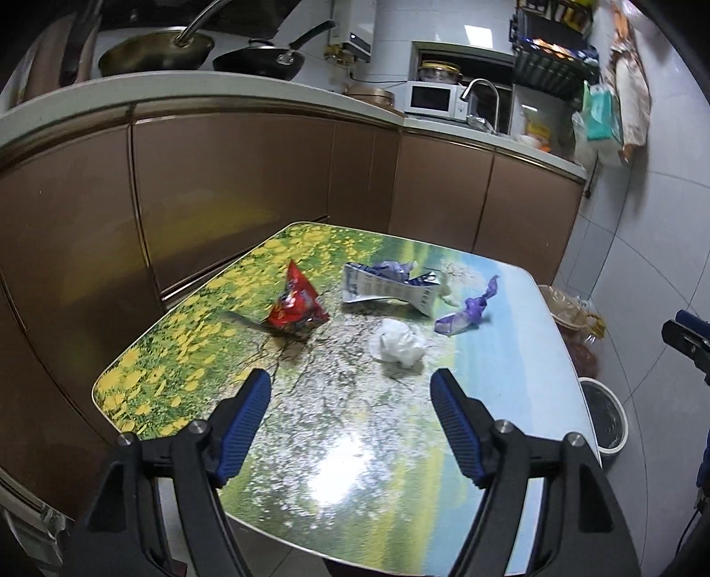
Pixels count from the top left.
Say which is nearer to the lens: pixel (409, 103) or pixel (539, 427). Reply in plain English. Pixel (539, 427) is the nearer one.
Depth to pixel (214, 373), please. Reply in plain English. That's 25.6 cm.
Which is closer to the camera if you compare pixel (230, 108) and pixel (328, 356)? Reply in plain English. Pixel (328, 356) is closer.
